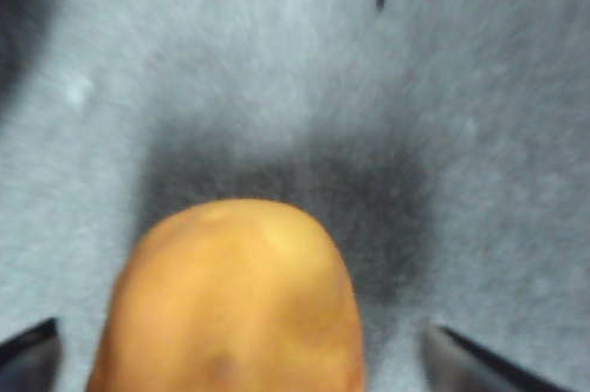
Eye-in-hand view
(1) How far are you from the orange-brown potato? Measure from the fingertips.
Solution: About 3.5 cm
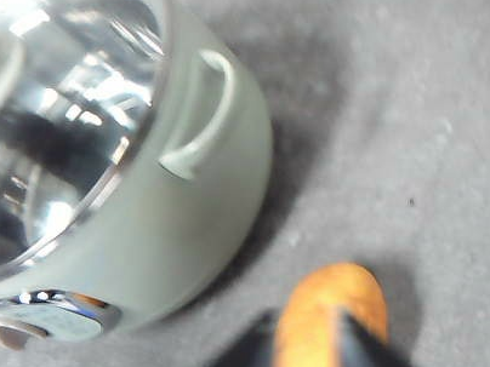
(2) How far are you from the lid? Measure from the fingertips.
Solution: About 36.3 cm
